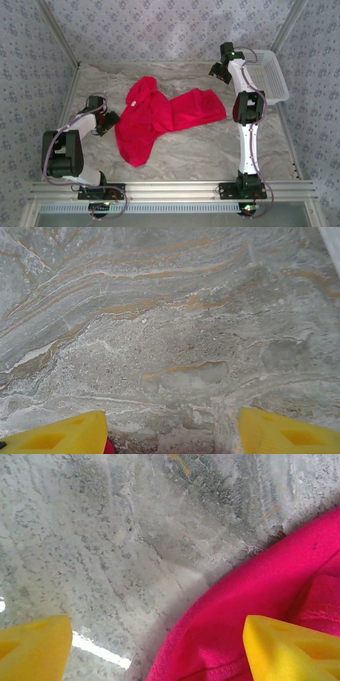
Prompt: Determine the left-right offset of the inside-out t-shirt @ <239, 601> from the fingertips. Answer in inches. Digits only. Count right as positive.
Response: 1.6

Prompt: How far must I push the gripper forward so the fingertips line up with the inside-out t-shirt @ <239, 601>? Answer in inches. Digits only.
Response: 0.8

